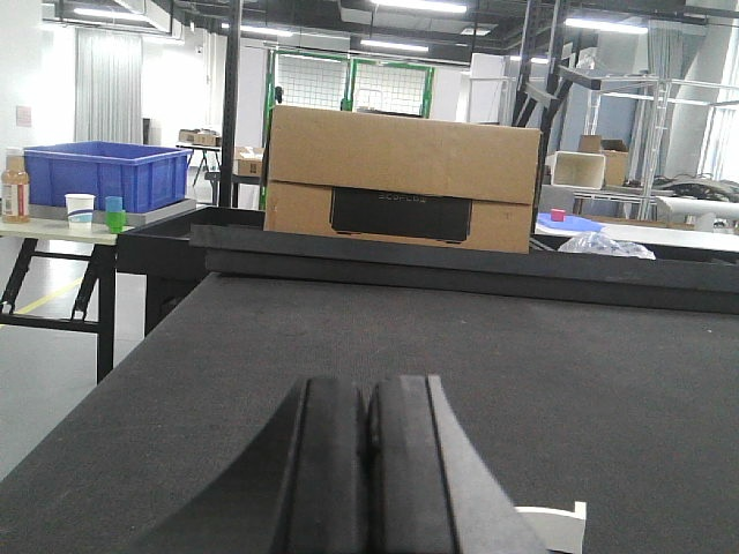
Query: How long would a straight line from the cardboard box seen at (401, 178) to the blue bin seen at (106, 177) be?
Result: 85.4 centimeters
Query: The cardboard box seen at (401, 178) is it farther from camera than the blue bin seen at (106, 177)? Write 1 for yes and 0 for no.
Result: 0
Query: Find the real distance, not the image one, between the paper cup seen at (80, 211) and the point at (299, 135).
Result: 72.1 centimeters
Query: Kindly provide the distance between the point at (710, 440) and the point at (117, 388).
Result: 55.2 centimeters
